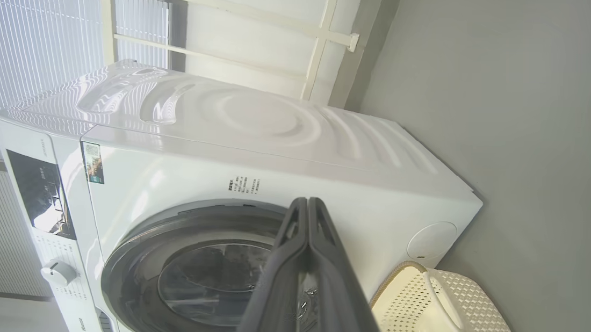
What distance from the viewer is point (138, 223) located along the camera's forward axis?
16.18 inches

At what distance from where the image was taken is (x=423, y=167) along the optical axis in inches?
20.51

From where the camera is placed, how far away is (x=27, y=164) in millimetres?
353

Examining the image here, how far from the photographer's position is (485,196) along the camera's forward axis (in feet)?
1.569

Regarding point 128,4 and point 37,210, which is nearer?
point 37,210

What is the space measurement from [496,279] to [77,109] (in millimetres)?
726

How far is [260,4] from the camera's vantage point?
935 mm

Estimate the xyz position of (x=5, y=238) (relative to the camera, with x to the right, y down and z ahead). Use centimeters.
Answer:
(-163.0, 41.0, 140.6)

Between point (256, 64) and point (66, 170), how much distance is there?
2.649ft

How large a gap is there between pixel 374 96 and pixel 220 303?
0.823 metres

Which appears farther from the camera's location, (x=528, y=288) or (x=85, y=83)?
(x=85, y=83)

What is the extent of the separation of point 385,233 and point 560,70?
0.374m

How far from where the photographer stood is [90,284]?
482mm

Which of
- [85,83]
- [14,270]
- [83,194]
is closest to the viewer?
[83,194]

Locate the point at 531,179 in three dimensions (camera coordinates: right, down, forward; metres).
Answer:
(0.374, 0.022, 0.401)

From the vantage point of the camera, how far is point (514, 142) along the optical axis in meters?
0.437

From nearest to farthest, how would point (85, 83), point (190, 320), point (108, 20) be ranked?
1. point (85, 83)
2. point (190, 320)
3. point (108, 20)

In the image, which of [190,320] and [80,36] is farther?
[80,36]

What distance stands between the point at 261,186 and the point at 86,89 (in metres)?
0.357

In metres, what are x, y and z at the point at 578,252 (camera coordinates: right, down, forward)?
(0.372, 0.115, 0.325)

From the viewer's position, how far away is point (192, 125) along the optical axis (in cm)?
42.8

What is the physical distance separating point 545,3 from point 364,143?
382mm

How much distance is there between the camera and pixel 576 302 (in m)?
0.318
